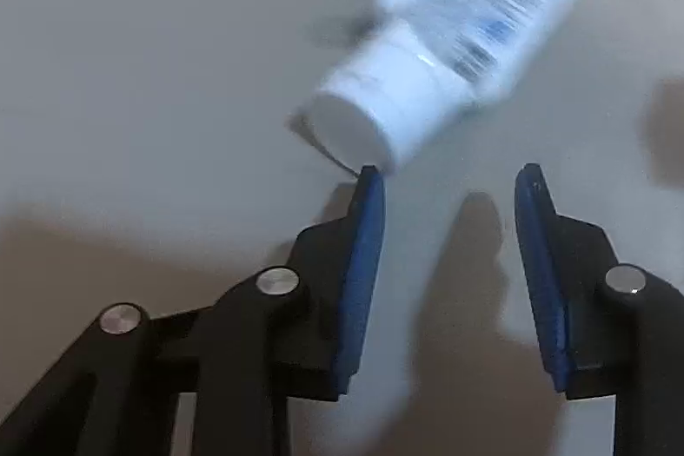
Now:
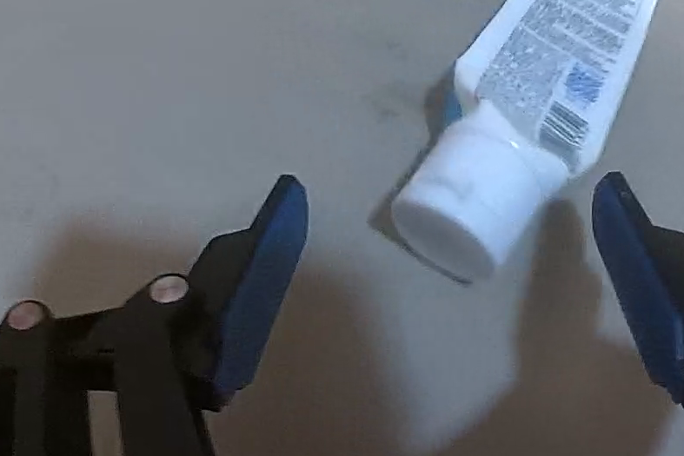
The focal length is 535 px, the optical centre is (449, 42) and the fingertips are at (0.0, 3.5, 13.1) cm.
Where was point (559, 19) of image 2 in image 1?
out of view
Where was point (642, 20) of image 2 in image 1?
out of view
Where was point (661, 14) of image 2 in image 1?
out of view
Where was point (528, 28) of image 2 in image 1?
out of view
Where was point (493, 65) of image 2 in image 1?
out of view
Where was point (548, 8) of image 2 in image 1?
out of view
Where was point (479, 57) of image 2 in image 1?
out of view
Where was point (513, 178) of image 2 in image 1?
[418, 84]
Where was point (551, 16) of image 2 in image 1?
out of view
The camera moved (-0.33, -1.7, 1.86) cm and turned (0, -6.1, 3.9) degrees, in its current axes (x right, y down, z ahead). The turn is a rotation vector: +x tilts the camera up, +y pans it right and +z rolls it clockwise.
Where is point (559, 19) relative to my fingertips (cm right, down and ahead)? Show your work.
In image 1: out of view, so can't triangulate
Depth by eye ~ 16.2 cm
Right of the camera = (x - centre x) * depth / focal length = (559 - 449) * 16.2 / 535 = 3.3 cm
Down from the camera = (y - centre y) * depth / focal length = (19 - 42) * 16.2 / 535 = -0.7 cm
From the fingertips = (right, down, depth) - fingertips = (3.3, -0.7, 16.2) - (0.0, 3.5, 13.1) = (3.3, -4.2, 3.1) cm
Between the fingers? no
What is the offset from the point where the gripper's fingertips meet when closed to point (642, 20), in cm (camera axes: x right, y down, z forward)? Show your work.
In image 1: out of view, so can't triangulate
Depth by eye ~ 17.1 cm
Right of the camera ~ 6.5 cm
Down from the camera ~ -0.7 cm
From the fingertips = (right, down, depth) - fingertips = (6.5, -0.7, 17.1) - (0.0, 3.5, 13.1) = (6.5, -4.2, 4.0) cm
Between the fingers? no
